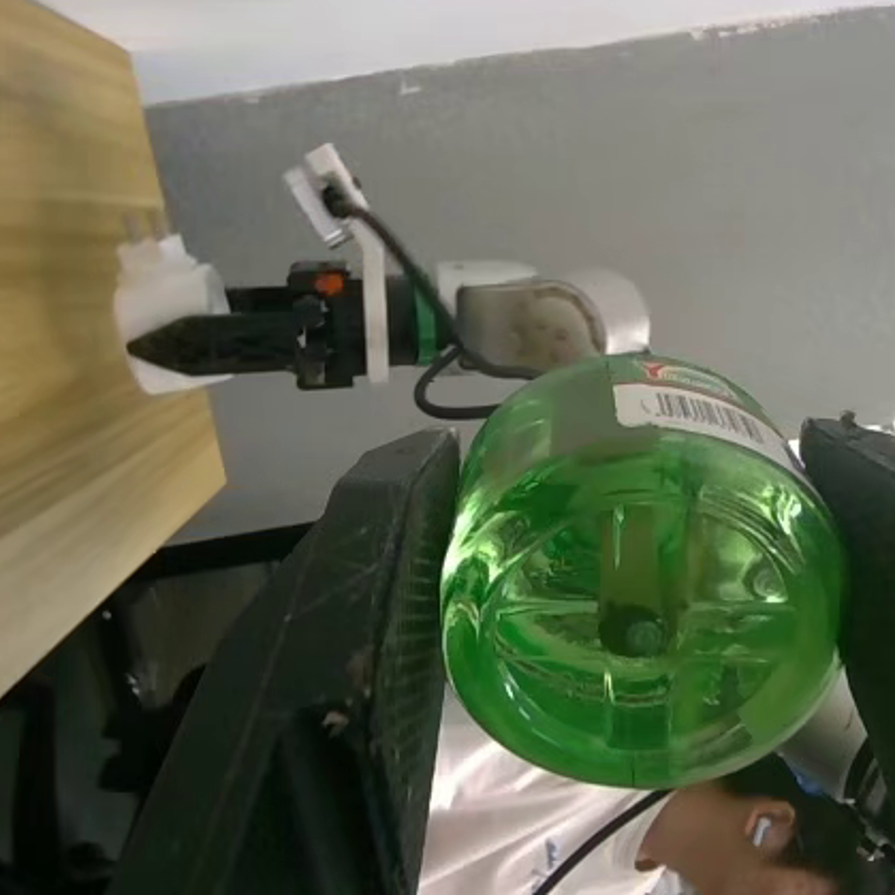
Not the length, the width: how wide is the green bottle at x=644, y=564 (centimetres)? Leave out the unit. 3.9
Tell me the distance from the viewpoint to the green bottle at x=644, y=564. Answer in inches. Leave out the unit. 3.3
